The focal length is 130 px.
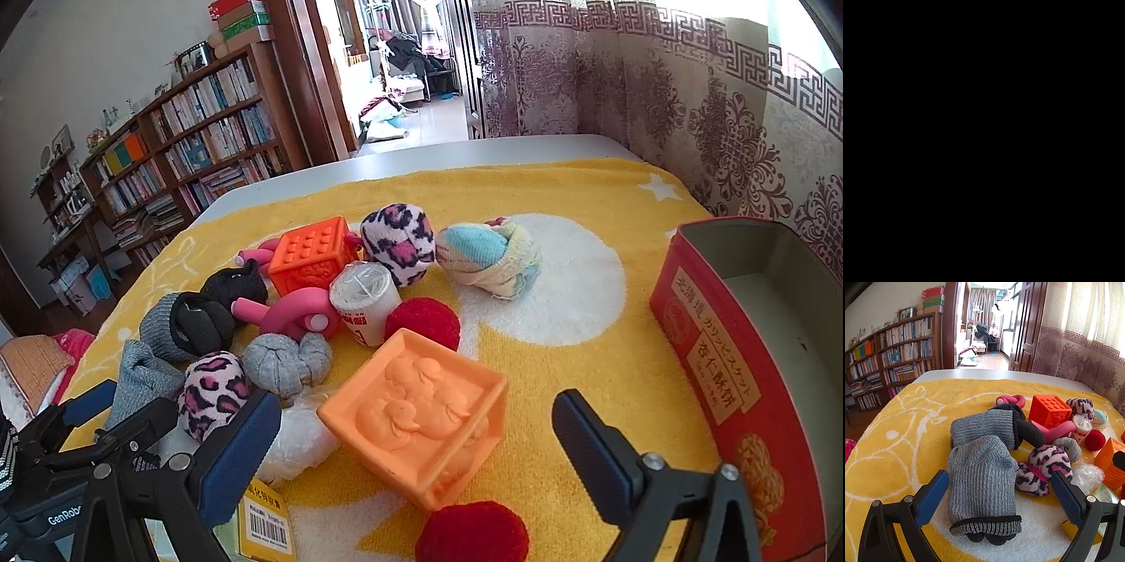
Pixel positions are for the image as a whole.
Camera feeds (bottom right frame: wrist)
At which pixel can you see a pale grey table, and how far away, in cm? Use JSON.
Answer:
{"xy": [989, 373], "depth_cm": 47.0}

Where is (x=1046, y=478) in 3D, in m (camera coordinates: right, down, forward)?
(0.062, 0.058, 0.116)

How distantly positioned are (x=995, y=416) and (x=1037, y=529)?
0.435 ft

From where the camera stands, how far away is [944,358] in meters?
1.448

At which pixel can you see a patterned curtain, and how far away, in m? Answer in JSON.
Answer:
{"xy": [1095, 353], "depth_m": 0.390}

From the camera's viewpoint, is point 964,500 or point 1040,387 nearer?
point 964,500

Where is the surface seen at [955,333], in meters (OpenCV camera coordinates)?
(-0.395, -1.113, 1.357)

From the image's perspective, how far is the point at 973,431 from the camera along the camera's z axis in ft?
0.483

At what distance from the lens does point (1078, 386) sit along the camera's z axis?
0.477 meters

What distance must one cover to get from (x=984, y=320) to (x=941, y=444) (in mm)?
4923

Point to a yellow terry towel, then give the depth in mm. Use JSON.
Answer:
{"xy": [896, 446], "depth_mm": 182}

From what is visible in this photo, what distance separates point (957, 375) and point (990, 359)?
3.428 meters

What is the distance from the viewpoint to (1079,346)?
0.429m

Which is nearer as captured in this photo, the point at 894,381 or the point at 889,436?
the point at 889,436

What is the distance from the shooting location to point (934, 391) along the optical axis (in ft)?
1.103

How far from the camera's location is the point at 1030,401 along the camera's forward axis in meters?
0.306

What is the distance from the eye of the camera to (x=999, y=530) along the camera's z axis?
0.223 ft

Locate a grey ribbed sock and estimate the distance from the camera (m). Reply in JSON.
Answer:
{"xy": [982, 482], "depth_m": 0.094}

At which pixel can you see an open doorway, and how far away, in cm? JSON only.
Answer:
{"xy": [985, 329], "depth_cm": 359.9}

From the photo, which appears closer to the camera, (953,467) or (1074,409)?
(953,467)

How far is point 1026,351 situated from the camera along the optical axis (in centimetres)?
111.7

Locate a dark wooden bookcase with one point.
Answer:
(896, 353)

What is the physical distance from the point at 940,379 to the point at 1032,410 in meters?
0.325
